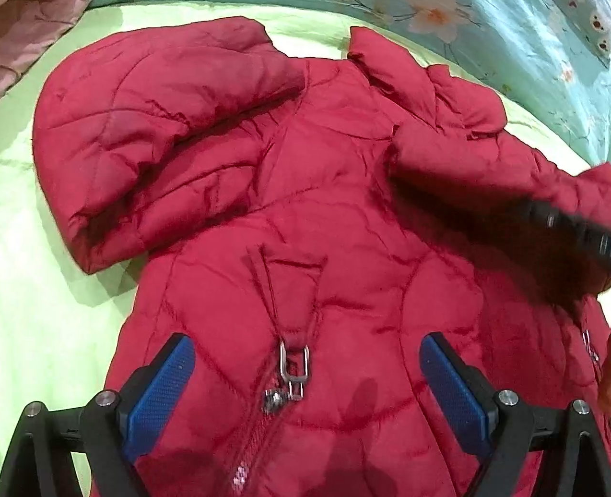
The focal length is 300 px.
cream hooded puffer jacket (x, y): Cream hooded puffer jacket not visible.
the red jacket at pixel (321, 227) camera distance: 186 mm.
